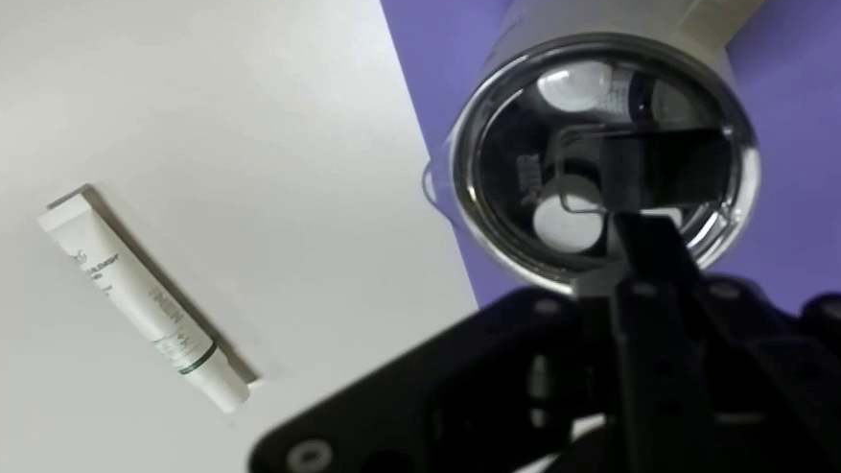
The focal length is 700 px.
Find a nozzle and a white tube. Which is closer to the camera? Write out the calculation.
Nozzle: pixel (644, 170), depth: about 19.7 cm
White tube: pixel (142, 295), depth: about 36.4 cm
Comparison: 19.7 < 36.4
Closer to the camera: nozzle
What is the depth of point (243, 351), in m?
0.397
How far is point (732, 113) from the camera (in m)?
0.181
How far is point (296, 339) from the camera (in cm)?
38.6
